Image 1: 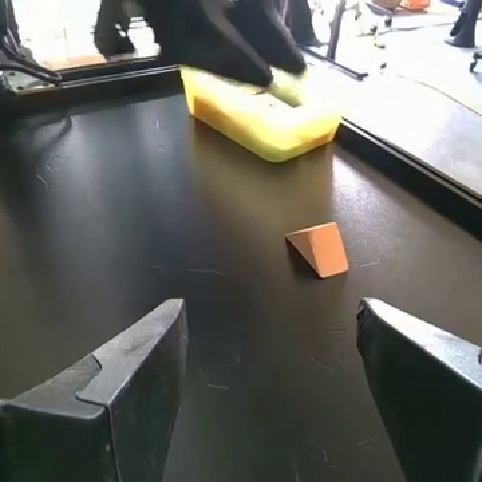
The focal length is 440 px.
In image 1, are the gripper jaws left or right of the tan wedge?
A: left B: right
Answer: A
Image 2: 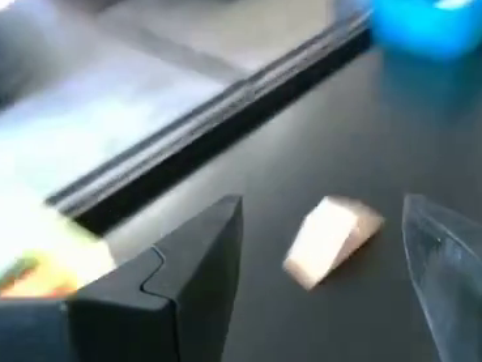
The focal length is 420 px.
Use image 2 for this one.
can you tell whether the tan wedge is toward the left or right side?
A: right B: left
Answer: A
